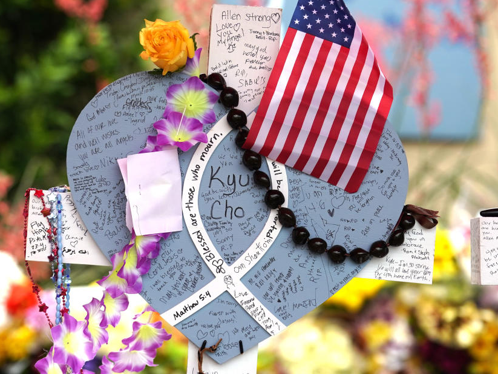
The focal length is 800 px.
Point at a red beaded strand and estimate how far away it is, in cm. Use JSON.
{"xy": [29, 270], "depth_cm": 105.3}
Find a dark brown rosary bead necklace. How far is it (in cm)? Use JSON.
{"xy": [279, 196], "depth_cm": 104.8}
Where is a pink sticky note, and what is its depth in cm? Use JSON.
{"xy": [155, 191], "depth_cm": 103.5}
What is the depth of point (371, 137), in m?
1.05
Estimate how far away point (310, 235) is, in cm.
106.2
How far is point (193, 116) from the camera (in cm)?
102.9
